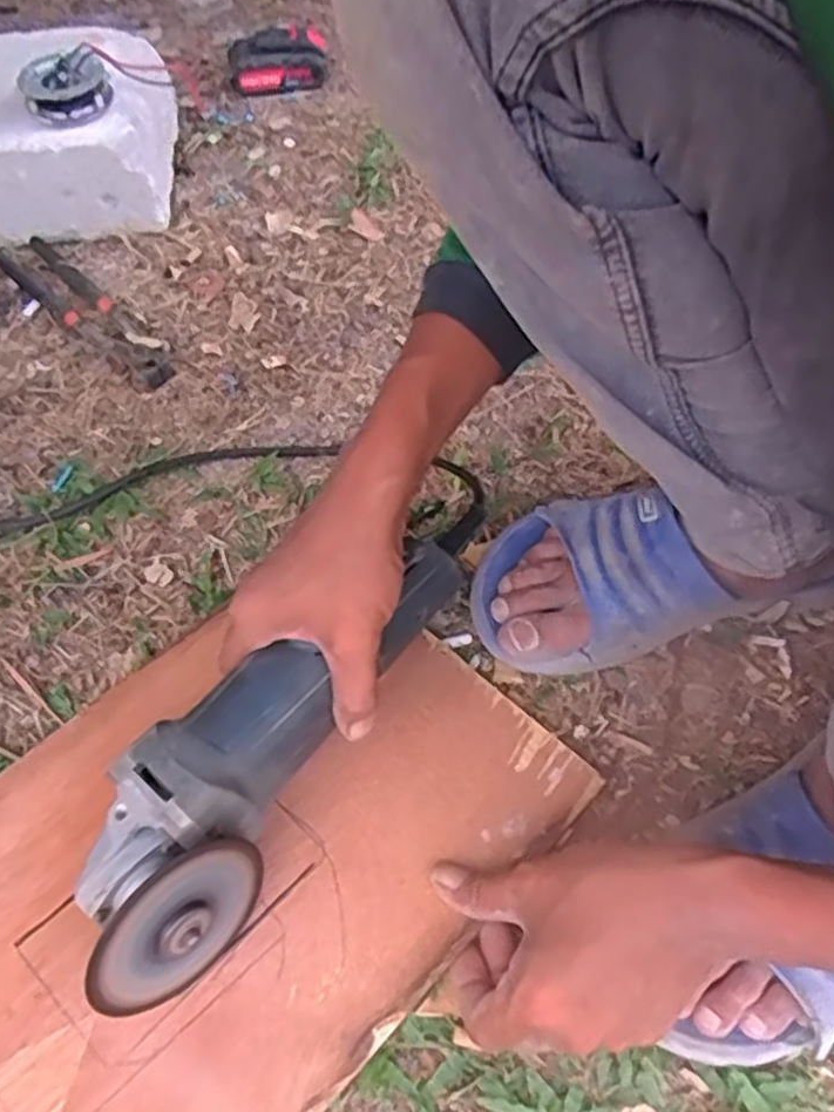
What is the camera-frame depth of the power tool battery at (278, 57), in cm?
92.6
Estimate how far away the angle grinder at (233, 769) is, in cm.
44.8
